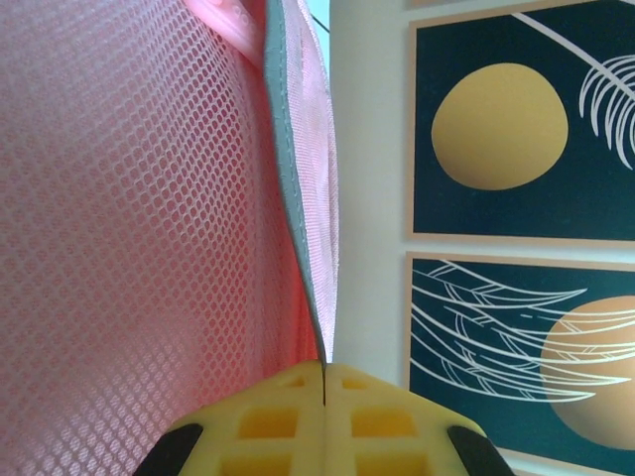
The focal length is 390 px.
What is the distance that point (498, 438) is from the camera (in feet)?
2.082

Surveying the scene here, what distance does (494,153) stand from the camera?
0.570 meters

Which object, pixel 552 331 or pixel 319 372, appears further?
pixel 552 331

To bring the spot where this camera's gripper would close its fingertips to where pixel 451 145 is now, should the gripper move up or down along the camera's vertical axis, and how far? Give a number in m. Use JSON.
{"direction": "up", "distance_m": 0.178}

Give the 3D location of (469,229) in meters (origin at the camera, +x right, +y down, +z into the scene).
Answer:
(0.236, -0.016, 0.600)

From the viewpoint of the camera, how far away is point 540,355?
590mm

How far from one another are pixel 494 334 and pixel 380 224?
0.814ft

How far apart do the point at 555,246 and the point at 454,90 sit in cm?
26.9

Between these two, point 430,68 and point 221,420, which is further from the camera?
point 430,68

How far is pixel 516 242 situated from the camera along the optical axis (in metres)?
0.578

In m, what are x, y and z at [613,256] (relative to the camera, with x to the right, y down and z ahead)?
(0.410, 0.022, 0.534)

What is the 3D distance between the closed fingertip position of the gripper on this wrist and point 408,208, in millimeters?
562

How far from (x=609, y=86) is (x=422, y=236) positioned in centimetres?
31.2

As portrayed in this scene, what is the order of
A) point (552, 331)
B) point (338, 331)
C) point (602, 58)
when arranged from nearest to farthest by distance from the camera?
point (602, 58) < point (552, 331) < point (338, 331)

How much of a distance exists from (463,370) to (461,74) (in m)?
0.460

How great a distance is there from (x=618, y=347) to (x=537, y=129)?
0.329 m

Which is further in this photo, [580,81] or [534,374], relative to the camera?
[534,374]

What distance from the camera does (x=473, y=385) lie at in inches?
25.02

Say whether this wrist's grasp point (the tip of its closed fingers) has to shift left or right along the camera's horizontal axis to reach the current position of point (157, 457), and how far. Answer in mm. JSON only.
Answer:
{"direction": "left", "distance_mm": 24}

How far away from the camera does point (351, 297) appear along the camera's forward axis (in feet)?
2.251

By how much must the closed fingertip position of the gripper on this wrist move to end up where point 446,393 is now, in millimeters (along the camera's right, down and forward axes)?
(219, 223, 562)

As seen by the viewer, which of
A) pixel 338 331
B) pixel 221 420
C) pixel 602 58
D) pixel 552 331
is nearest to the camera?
pixel 221 420

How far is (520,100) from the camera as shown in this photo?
0.546m

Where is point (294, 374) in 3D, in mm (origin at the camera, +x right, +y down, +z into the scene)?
(-5, 29, 84)

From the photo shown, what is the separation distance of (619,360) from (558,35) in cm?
45.8

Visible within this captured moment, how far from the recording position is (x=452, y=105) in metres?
0.581

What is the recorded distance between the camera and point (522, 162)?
55.8 cm
